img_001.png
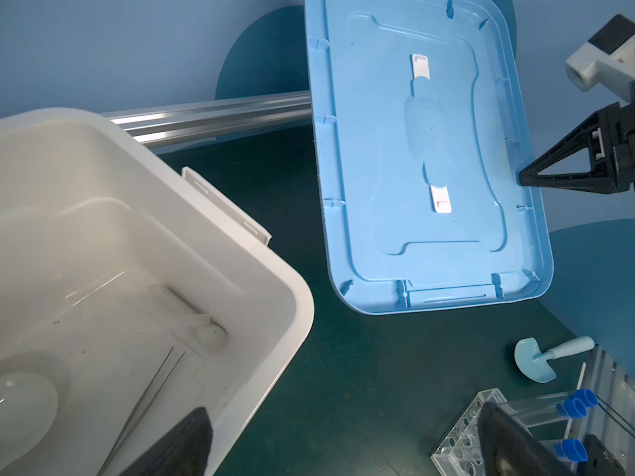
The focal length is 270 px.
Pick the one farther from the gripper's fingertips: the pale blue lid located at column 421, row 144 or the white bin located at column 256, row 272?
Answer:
pale blue lid
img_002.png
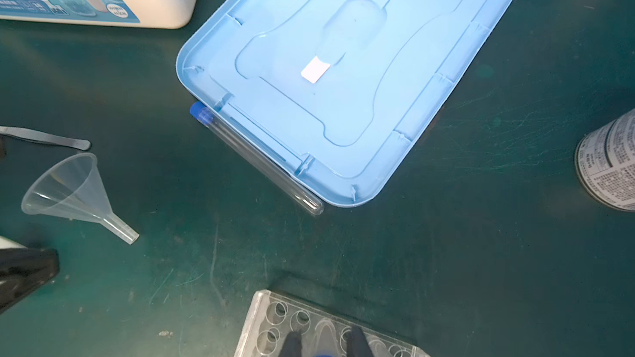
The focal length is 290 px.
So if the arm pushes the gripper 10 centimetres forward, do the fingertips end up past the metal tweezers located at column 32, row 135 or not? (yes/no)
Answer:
no
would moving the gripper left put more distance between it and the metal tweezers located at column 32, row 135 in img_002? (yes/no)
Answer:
no
